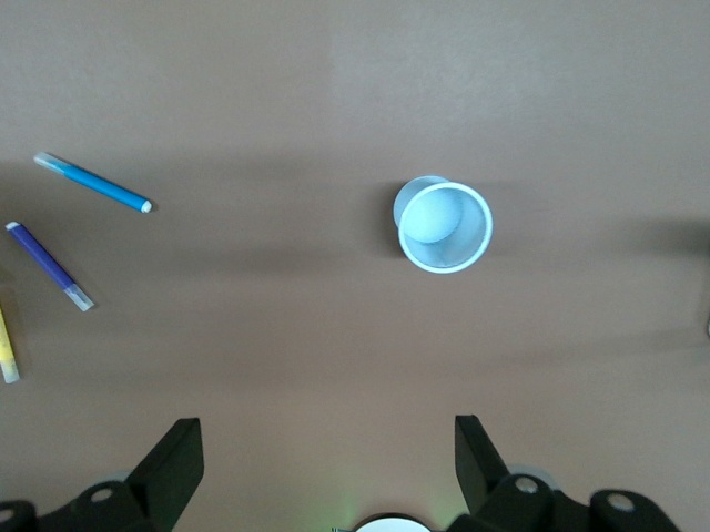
The estimated depth of the point at column 255, row 258 from the camera is 52.8 cm.
From the look of it, the point at column 521, row 83 is 45.7 cm from the camera.
Depth comparison of the point at column 32, row 353 and the point at column 549, row 176: the farther is the point at column 32, row 353.
The point at column 307, row 78 appears at a camera distance of 45.9 cm.
Looking through the camera, the point at column 504, row 190 is about 49.6 cm away.
